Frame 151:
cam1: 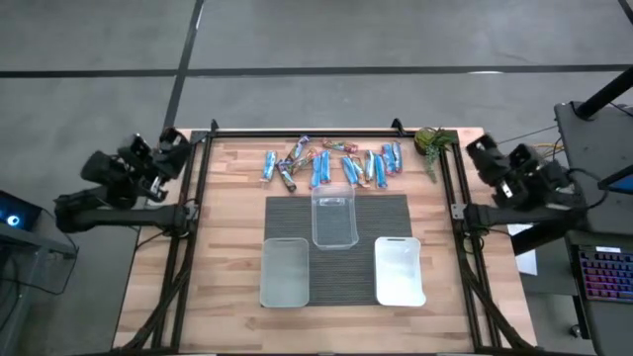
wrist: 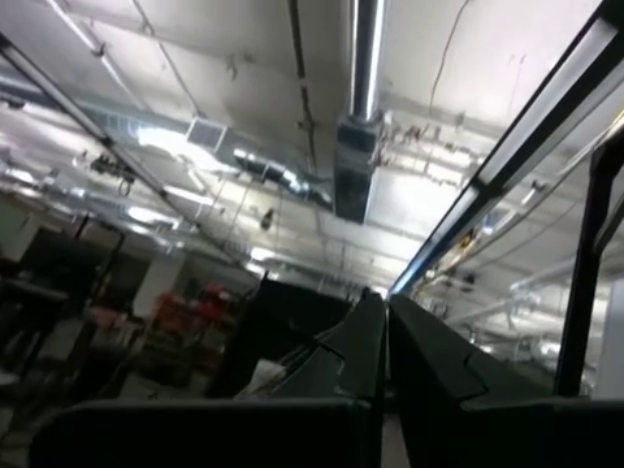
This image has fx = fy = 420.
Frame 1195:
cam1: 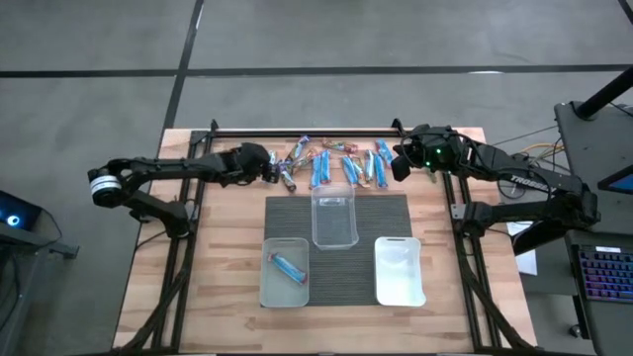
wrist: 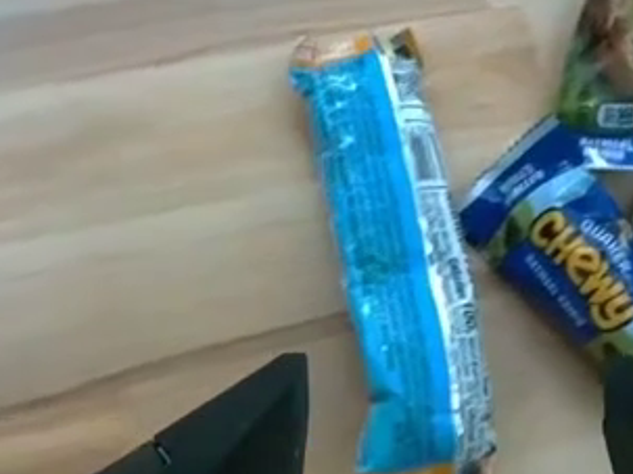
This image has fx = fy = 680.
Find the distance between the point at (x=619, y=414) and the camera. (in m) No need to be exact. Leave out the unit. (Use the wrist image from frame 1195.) 0.1
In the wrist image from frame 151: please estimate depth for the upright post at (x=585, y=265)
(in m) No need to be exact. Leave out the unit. 0.7
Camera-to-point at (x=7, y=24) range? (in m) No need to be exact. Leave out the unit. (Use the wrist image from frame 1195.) 0.2
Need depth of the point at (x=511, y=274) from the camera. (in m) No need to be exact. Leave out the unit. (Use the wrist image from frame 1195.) 0.2
